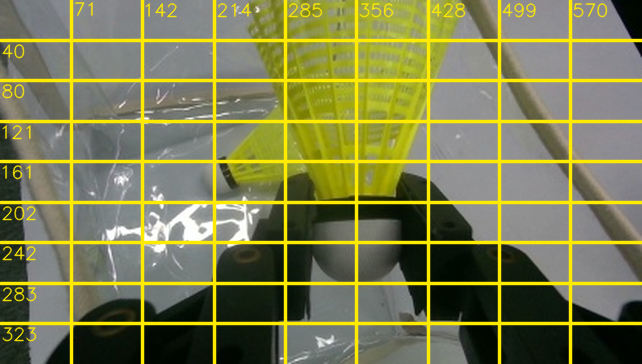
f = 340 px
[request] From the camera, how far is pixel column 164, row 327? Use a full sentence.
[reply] From where the picture was taken, pixel column 164, row 327 is about 6.2 cm away.
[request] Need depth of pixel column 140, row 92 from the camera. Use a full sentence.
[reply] The range from the camera to pixel column 140, row 92 is 26.7 cm.
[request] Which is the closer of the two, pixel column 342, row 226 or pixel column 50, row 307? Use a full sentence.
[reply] For pixel column 342, row 226 versus pixel column 50, row 307, closer to the camera is pixel column 342, row 226.
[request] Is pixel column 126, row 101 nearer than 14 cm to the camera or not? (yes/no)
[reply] no
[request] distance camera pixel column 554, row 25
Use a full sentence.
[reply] The distance between the camera and pixel column 554, row 25 comes out to 48.4 cm.
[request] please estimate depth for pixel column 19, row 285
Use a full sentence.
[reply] Pixel column 19, row 285 appears at a camera distance of 75.5 cm.
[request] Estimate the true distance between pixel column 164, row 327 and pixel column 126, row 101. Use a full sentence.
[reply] The real-world distance between pixel column 164, row 327 and pixel column 126, row 101 is approximately 25.3 cm.
